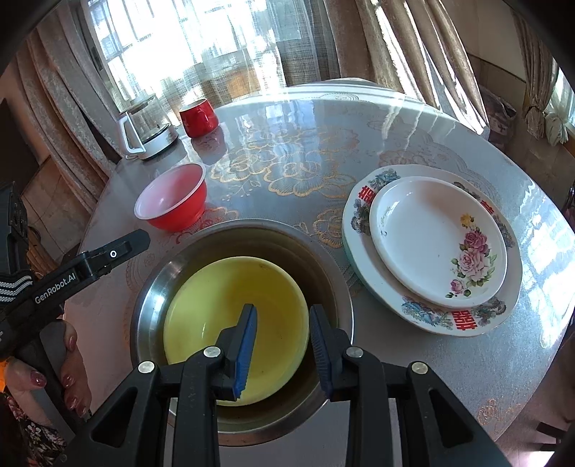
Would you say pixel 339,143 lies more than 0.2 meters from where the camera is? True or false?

true

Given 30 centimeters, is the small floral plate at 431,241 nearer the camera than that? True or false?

true

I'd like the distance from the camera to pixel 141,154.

46.7 centimeters

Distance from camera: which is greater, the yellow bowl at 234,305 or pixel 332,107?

pixel 332,107

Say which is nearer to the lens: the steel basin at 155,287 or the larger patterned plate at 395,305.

the larger patterned plate

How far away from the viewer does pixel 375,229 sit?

17.7 centimeters

